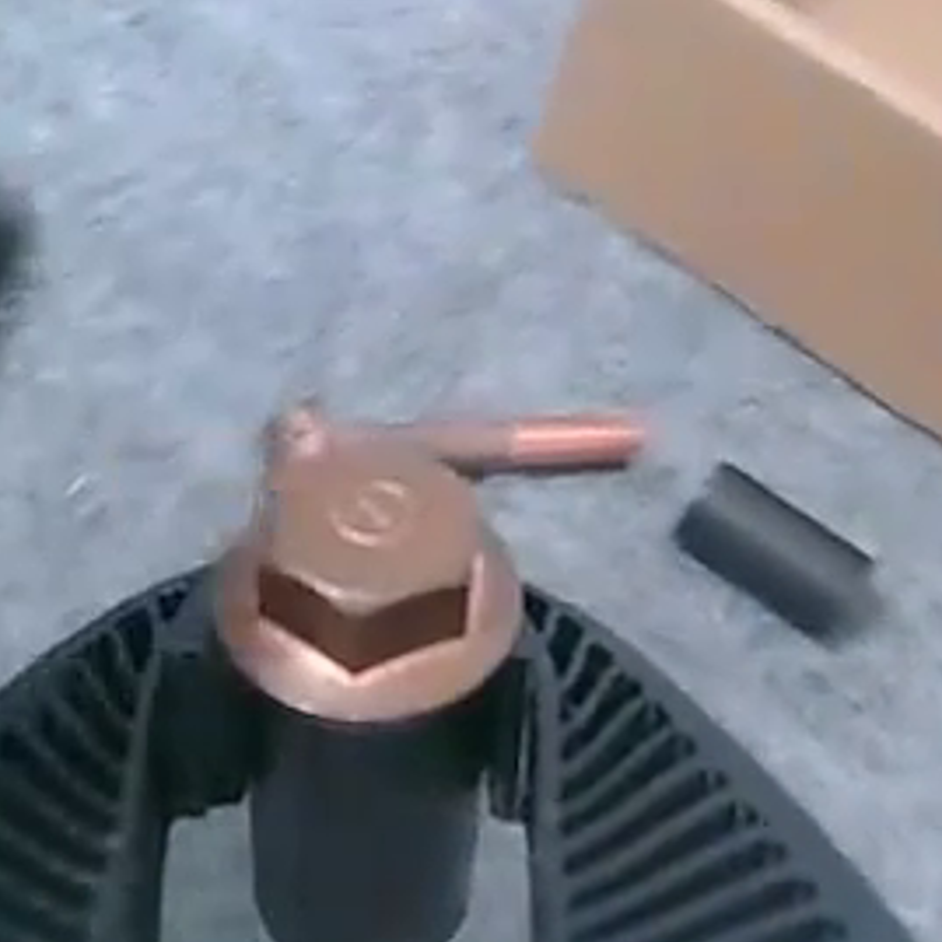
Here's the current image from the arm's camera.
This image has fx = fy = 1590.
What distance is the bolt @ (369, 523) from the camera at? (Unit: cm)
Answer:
11.6
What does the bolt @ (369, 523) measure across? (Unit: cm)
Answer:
1.5
